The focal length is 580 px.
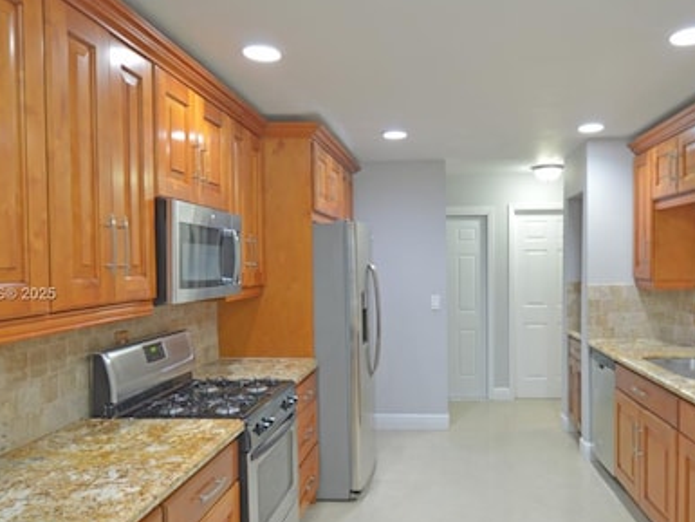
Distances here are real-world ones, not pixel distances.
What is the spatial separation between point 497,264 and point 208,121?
3969 millimetres

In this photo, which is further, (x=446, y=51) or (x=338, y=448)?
(x=338, y=448)

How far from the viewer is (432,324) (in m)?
5.12

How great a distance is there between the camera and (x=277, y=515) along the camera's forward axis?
260 centimetres

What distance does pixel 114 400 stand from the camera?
2.39m

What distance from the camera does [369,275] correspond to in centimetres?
389

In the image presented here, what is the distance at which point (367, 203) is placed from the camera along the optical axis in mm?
5250

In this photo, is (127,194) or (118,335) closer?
(127,194)

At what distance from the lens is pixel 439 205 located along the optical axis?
512 cm

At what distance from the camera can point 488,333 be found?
20.2 ft

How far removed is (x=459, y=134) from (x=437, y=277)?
145 cm

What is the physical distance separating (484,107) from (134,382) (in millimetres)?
2395

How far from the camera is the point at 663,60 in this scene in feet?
8.53

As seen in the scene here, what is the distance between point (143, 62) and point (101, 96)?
0.35 meters

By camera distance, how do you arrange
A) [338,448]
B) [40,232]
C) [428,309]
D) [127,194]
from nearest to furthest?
[40,232]
[127,194]
[338,448]
[428,309]

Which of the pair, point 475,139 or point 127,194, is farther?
point 475,139

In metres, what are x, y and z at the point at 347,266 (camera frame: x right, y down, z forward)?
(0.01, 0.04, 3.64)

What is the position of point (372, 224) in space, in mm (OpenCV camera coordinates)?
(246, -317, 5237)

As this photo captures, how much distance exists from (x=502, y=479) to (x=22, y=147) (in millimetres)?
3508

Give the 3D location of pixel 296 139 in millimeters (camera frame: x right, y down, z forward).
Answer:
(-305, -760, 3769)

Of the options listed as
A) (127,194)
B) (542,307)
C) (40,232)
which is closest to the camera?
(40,232)

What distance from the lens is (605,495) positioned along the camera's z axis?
3542 mm

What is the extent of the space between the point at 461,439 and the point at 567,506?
148 cm
